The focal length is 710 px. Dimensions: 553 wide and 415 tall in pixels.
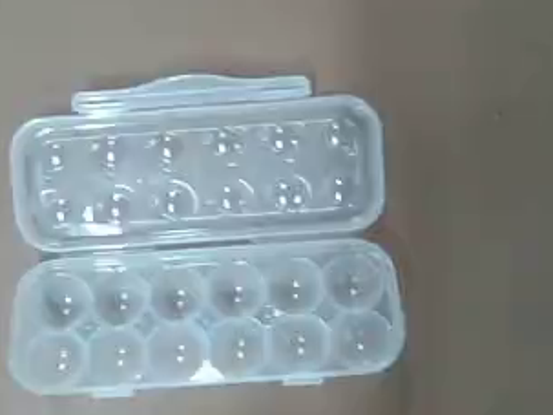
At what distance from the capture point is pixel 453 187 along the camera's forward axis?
0.599m

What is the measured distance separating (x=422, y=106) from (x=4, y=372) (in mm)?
421

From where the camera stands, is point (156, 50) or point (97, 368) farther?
point (156, 50)

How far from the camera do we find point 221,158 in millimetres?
591

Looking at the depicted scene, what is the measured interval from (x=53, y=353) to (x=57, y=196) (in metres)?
0.129

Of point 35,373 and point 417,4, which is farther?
point 417,4

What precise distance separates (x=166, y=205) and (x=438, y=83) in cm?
24.8

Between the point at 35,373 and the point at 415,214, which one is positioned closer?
the point at 35,373

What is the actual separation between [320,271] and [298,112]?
131 millimetres

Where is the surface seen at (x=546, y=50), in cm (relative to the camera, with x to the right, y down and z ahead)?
(22.4, -13.0, 59.7)

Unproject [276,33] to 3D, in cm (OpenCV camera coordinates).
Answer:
(0.0, -14.4, 59.2)

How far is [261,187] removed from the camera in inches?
23.30

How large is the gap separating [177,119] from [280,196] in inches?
4.15

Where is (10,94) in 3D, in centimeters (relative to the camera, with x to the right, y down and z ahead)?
(-22.4, -9.5, 58.8)

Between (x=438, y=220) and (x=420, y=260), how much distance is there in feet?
0.121

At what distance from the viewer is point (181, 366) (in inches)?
21.66

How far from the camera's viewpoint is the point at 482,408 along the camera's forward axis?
603 mm

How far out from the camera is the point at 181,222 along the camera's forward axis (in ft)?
1.939

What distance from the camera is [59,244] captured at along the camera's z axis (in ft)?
1.916

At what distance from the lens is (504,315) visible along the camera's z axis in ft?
1.975

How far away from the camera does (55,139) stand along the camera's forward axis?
584 millimetres
